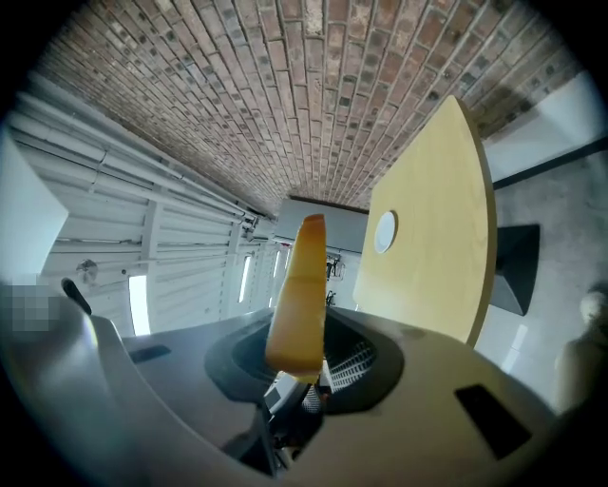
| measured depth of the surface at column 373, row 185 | 1.100m |
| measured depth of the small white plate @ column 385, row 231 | 0.485m |
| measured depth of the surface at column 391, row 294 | 0.367m |
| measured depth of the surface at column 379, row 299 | 0.434m |
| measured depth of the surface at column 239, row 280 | 3.851m |
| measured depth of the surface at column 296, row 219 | 1.787m |
